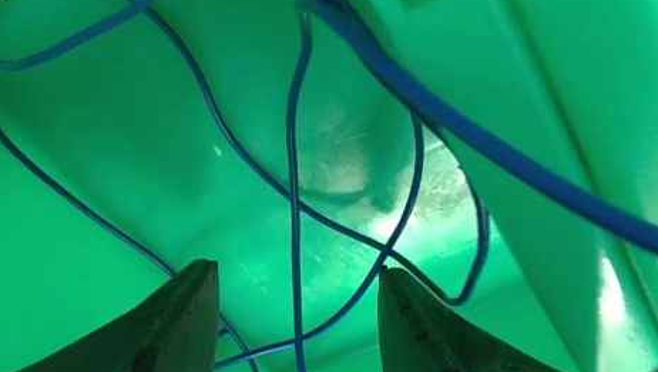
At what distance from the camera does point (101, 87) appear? 14.1 cm
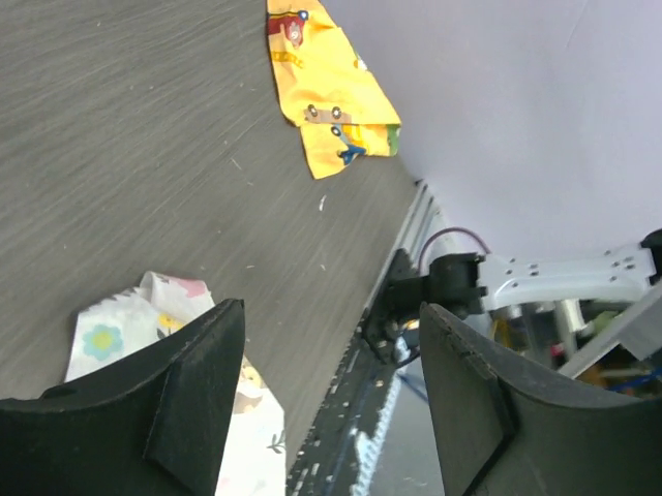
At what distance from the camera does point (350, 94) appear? 65.7 cm
